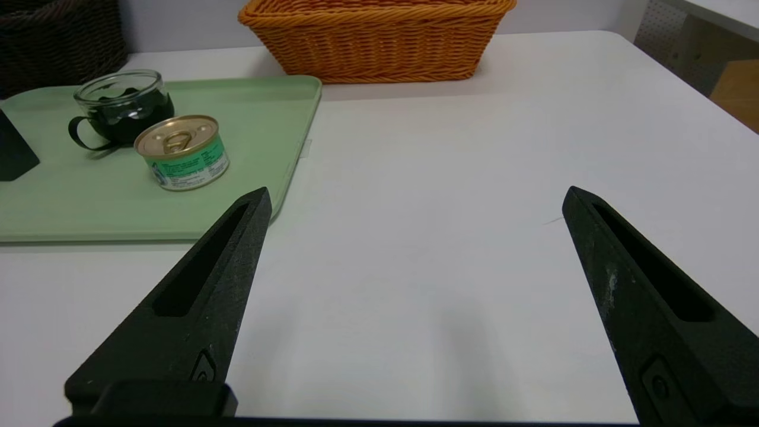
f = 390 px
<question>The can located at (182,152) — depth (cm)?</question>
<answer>29.1 centimetres</answer>
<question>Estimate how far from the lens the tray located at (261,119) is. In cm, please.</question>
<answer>39.9 centimetres</answer>
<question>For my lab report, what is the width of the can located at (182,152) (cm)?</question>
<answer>5.8 centimetres</answer>
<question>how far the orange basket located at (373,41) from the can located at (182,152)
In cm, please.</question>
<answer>23.1 centimetres</answer>
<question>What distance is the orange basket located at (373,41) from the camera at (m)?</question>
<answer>0.409 metres</answer>
